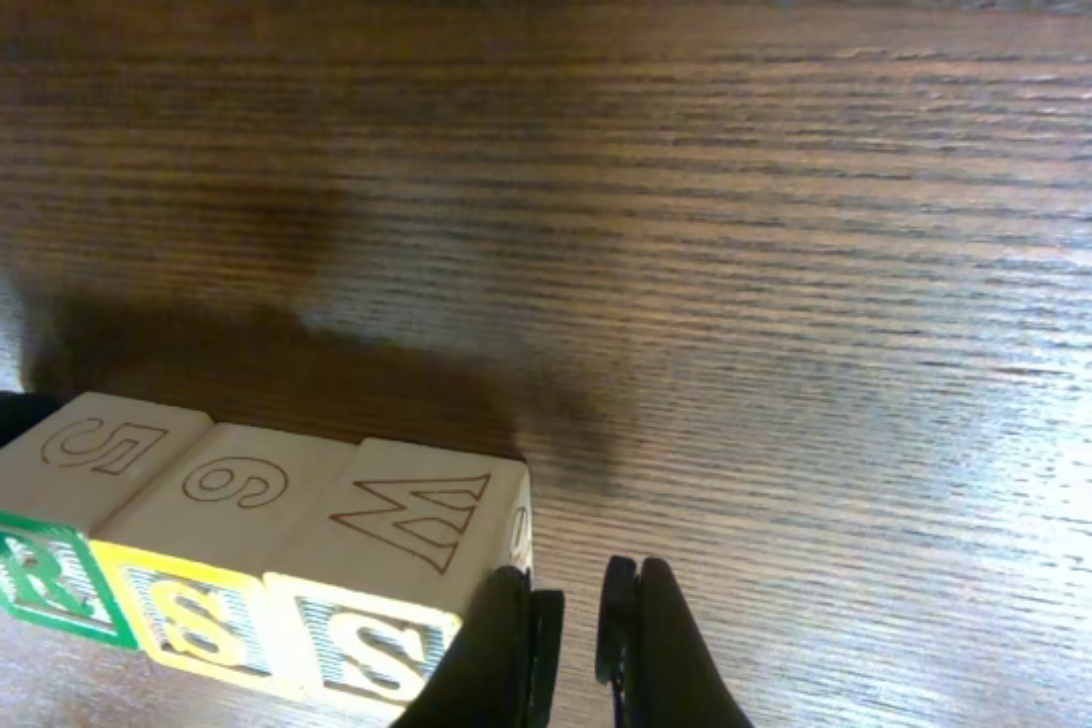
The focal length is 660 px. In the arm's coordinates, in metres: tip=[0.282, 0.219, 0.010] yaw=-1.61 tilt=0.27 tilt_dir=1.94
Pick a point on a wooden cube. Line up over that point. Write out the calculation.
Wooden cube: pixel (23, 508)
Where the gripper would land: (564, 509)
Offset right in the picture ≈ -0.078 m
Offset up in the picture ≈ 0.008 m
Picture right, in the arm's axes = (cos(yaw), sin(yaw)) = (cos(-1.61), sin(-1.61)) = (-0.039, -0.999)
Picture up, in the arm's axes = (-sin(yaw), cos(yaw)) = (0.999, -0.039)
Move = offset right · picture right + offset up · picture up = -0.078 · (-0.039, -0.999) + 0.008 · (0.999, -0.039) = (0.011, 0.078) m
Goal = tip + move = (0.282, 0.219) + (0.011, 0.078) = (0.293, 0.297) m
Length of the move = √(0.011² + 0.078²) = 0.079 m
Lined up already (within 0.02 m)? 0.079 ≥ 0.02, so no
